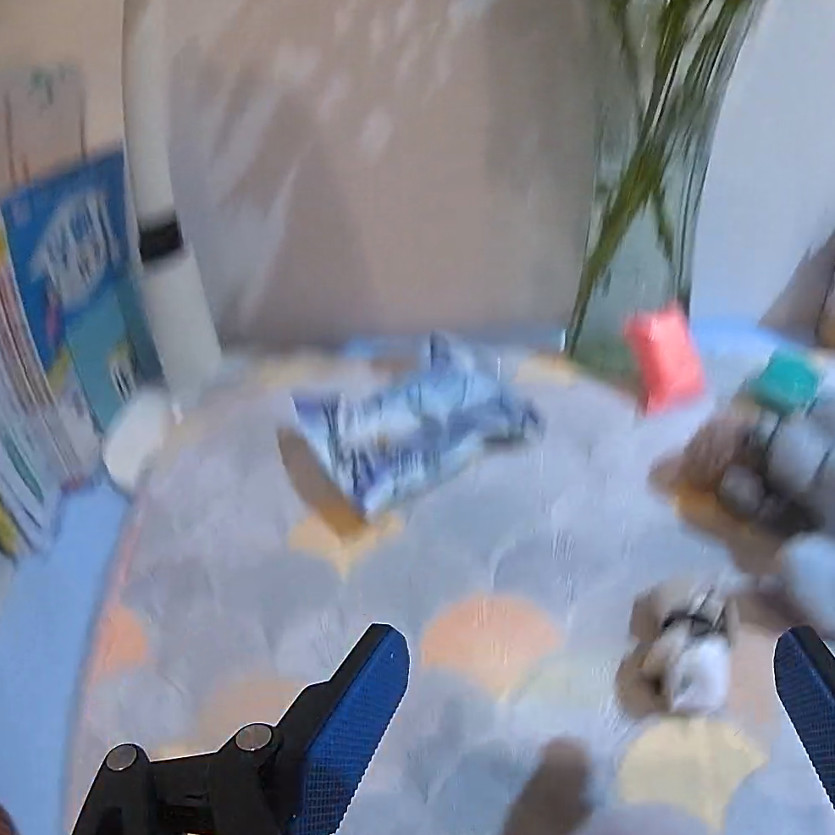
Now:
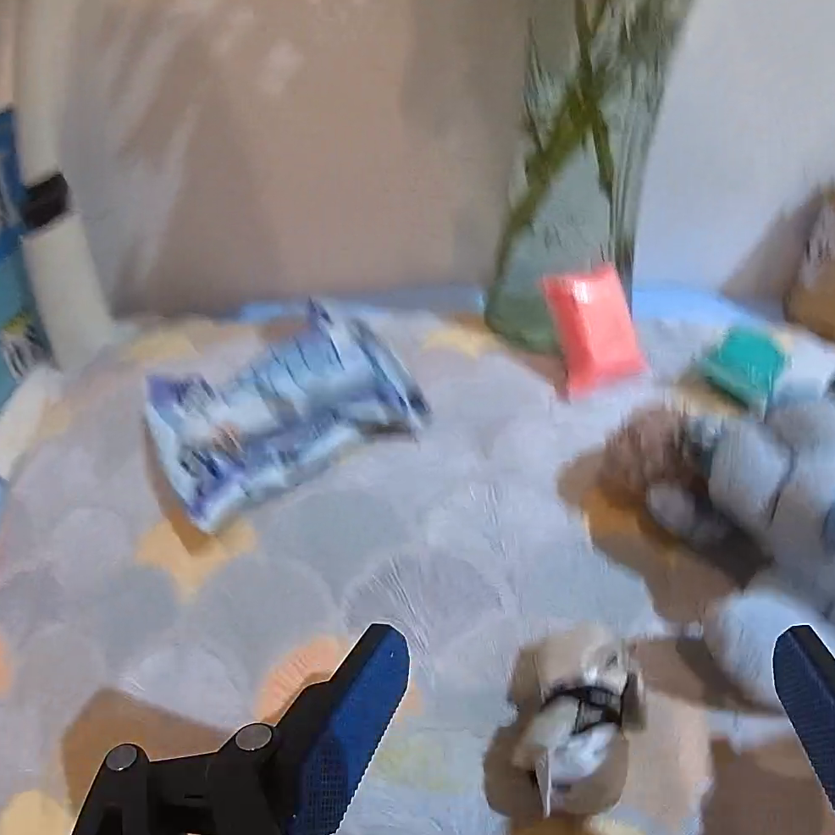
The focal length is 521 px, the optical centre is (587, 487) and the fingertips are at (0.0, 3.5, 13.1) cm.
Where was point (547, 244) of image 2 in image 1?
[619, 290]
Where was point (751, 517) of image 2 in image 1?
[802, 488]
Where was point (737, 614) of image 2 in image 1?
[800, 559]
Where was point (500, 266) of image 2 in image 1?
[580, 308]
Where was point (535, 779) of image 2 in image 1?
[659, 685]
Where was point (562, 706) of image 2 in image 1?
[677, 627]
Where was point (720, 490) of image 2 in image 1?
[777, 470]
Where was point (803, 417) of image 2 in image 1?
[833, 411]
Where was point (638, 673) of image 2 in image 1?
[732, 601]
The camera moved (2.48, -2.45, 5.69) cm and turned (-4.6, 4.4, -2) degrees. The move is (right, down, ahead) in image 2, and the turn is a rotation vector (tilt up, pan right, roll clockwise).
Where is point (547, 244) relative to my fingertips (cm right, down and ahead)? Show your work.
Same point in image 1: (619, 290)
Lens distortion: too large to triangulate
Estimated depth ≈ 28.0 cm
Right of the camera ≈ -2.3 cm
Down from the camera ≈ -14.2 cm
From the fingertips = (right, down, depth) − fingertips = (-2.3, -14.2, 28.0) − (0.0, 3.5, 13.1) = (-2.3, -17.7, 14.9) cm
Between the fingers? no
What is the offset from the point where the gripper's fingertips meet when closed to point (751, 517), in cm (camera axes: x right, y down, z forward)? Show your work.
Same point in image 1: (802, 488)
Lens distortion: small
Without the rotation = (802, 488) rotated by (4.6, -4.4, 2) degrees = (758, 453)
Shift in y = 453 − 517 = -64 px
Pixels from centre = 453 − 487 = -34 px
Depth = (focal length × move down − pixels from centre × move ahead) ÷ shift = (521 × (-2.45) − (-34) × 5.69) ÷ (-64) = (-1276.45 − (-193.46)) ÷ (-64) = -1082.99 ÷ (-64) = 16.9 cm
Right of the camera = (x − centre x) × depth ÷ focal length = (751 − 587) × 16.9 ÷ 521 = 5.3 cm
Down from the camera = (y − centre y) × depth ÷ focal length = (517 − 487) × 16.9 ÷ 521 = 1.0 cm
From the fingertips = (right, down, depth) − fingertips = (5.3, 1.0, 16.9) − (0.0, 3.5, 13.1) = (5.3, -2.5, 3.8) cm
Between the fingers? no
